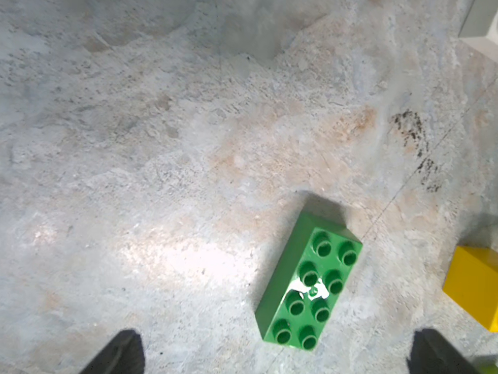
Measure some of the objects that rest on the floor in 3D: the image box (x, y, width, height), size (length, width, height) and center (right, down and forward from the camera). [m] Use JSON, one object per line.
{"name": "green toy brick", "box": [256, 211, 106, 140], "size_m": [0.065, 0.034, 0.023], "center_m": [0.031, 0.044, 0.190]}

